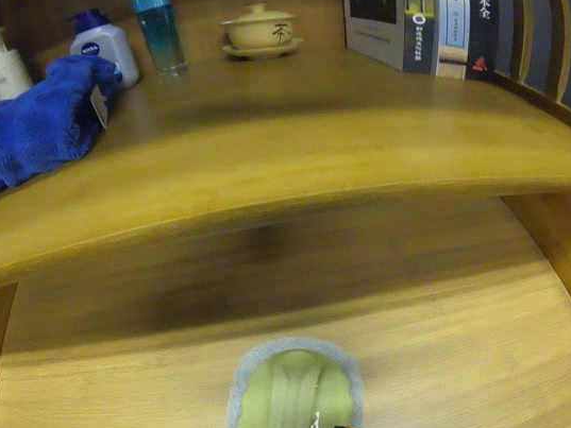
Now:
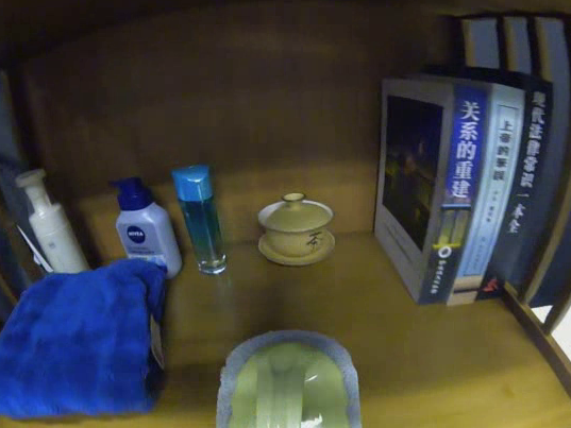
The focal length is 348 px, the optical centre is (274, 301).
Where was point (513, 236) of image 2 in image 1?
[486, 22]
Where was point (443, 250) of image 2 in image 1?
[417, 17]
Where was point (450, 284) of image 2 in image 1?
[433, 52]
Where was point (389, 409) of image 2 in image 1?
[398, 122]
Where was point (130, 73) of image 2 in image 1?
out of view
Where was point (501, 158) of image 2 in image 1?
out of view
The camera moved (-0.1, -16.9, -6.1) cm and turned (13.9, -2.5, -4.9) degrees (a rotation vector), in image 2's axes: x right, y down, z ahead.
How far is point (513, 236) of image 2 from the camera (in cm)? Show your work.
In image 1: (486, 22)
Lens distortion: too large to triangulate
Depth by eye: about 27.8 cm
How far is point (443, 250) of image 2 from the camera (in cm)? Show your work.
In image 1: (417, 17)
Lens distortion: too large to triangulate
Depth by eye: about 29.5 cm
